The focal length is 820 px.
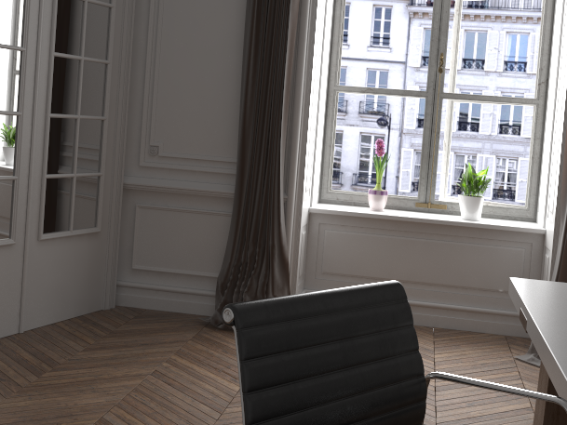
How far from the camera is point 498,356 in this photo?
15.4 ft

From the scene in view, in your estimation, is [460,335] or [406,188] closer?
[460,335]

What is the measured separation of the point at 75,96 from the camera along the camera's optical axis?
463 cm

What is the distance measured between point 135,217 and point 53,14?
1.39 m

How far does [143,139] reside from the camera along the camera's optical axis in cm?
513

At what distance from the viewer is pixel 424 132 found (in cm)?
548

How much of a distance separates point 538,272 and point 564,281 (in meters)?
0.48

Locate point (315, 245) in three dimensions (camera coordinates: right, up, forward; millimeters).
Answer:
(206, -209, 5371)

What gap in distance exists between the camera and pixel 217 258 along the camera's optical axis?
5124 mm

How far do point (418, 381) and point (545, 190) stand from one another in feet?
12.2

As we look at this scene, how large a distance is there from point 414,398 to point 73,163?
3408 mm

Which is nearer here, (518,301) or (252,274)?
(518,301)

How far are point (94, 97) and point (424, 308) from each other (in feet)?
7.95

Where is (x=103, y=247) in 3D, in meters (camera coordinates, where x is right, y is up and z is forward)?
(-1.09, -0.21, 5.04)

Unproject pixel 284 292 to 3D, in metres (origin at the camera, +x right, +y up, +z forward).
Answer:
(0.01, -0.47, 4.92)

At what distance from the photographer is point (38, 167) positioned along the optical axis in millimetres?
4436

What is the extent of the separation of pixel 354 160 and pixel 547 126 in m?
3.37

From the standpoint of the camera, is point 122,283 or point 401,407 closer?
point 401,407

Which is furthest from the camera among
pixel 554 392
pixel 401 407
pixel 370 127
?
pixel 370 127

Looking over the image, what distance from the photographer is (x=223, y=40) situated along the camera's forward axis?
499 cm

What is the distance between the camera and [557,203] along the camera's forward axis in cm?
474

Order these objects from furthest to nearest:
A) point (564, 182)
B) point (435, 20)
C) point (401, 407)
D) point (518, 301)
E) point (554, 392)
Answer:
1. point (435, 20)
2. point (564, 182)
3. point (518, 301)
4. point (554, 392)
5. point (401, 407)

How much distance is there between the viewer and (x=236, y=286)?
4.95m
